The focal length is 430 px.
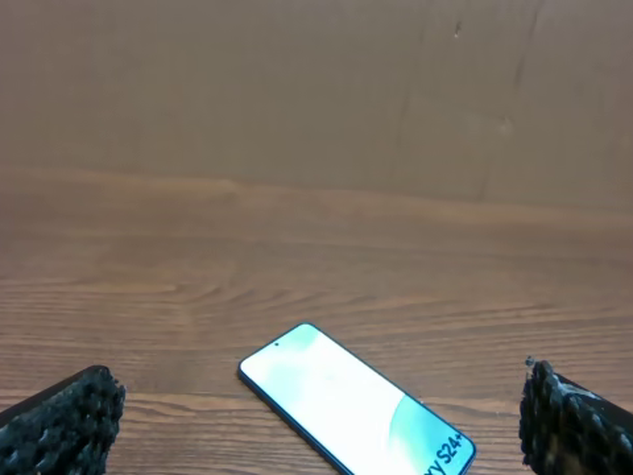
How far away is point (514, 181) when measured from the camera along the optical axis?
2.119 ft

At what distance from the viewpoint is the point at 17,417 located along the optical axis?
70 mm

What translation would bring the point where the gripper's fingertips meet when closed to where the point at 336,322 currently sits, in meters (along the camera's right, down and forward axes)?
(0.017, 0.041, 0.281)

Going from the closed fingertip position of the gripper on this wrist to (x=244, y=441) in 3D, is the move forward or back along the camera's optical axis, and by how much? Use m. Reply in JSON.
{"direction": "forward", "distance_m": 0.173}

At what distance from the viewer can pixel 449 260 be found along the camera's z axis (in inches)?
19.14

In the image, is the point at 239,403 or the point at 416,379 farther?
the point at 416,379

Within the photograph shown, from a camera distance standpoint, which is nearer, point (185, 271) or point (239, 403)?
point (239, 403)

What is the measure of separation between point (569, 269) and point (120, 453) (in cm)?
48.8

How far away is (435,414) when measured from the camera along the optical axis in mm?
290

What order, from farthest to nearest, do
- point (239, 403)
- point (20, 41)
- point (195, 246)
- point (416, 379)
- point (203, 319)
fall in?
point (20, 41) > point (195, 246) > point (203, 319) > point (416, 379) > point (239, 403)

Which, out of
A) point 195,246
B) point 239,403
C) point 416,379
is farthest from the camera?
point 195,246

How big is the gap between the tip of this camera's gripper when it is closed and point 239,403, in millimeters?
220

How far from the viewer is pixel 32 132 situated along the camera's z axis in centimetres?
57.9

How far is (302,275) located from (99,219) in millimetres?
243

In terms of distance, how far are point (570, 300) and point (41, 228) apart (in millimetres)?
563

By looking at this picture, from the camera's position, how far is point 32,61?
53.8 cm

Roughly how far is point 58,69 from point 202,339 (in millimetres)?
426

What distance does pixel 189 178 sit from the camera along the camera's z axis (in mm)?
605

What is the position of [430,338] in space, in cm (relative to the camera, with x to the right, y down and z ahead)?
(9.9, 8.7, 36.9)

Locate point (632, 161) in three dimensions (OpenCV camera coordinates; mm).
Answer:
(485, -117, 640)

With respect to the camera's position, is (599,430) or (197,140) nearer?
(599,430)

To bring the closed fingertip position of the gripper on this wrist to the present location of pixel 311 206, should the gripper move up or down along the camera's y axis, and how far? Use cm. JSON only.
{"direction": "up", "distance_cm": 7.5}

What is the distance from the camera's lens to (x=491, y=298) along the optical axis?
429 millimetres

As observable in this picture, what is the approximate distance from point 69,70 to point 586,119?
705 mm

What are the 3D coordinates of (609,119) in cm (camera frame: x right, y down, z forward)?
(42.6, -17.2, 60.7)

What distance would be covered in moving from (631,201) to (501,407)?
0.549m

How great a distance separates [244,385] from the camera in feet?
1.005
